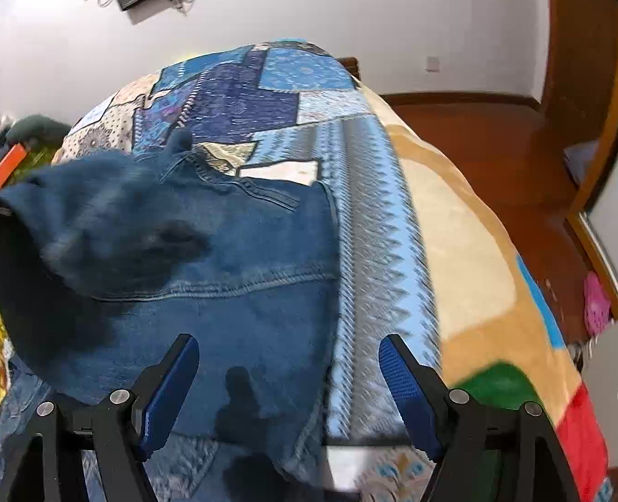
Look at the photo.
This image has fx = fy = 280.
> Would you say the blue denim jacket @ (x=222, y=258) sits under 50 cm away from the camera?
Yep.
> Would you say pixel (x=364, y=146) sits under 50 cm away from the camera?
Yep.
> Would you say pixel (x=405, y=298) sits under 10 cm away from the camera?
Nope.
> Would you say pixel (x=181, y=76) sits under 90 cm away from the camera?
Yep.
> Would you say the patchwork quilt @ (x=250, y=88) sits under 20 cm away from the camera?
Nope.
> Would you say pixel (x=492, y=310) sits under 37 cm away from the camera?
Yep.
